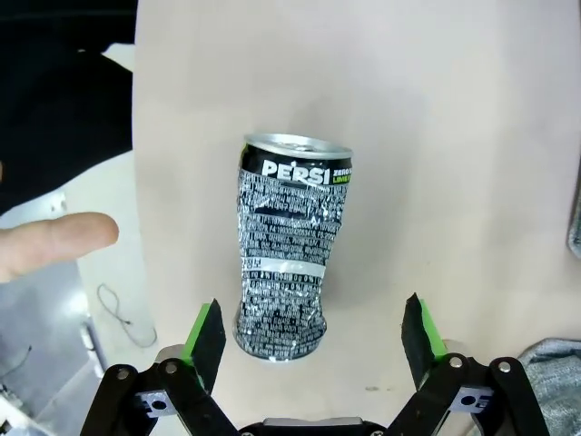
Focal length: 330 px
Query: Is the distance from the camera to the surface at (x=93, y=267) greater than the distance to the surface at (x=229, y=271)?
Result: yep
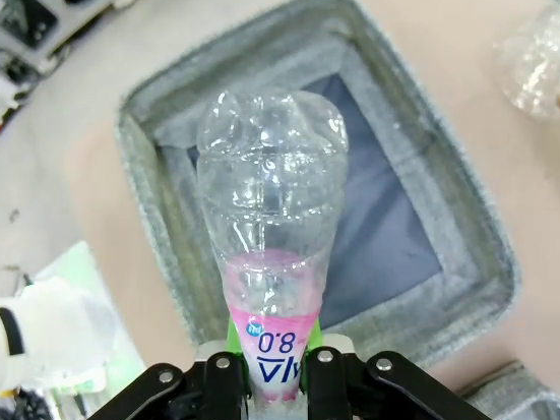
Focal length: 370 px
Query: Is the distance from the camera to the bottle at (x=271, y=204) greater than the distance to the crumpled container at (x=540, y=57)?
Result: nope
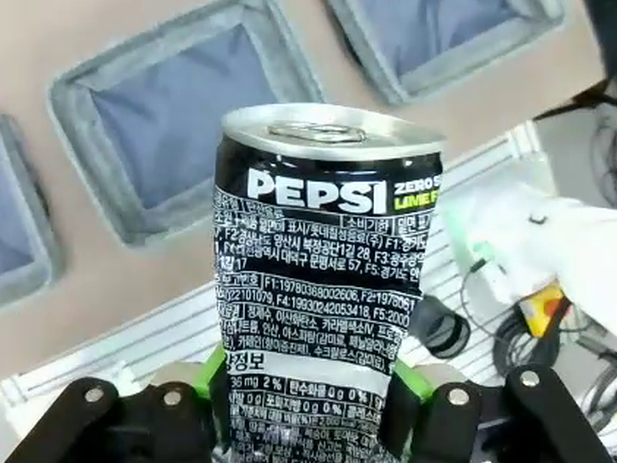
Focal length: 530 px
Query: Is the distance from the camera to the bench at (x=15, y=8) greater than the distance to the black Pepsi Zero can at (x=321, y=273)?
Result: yep
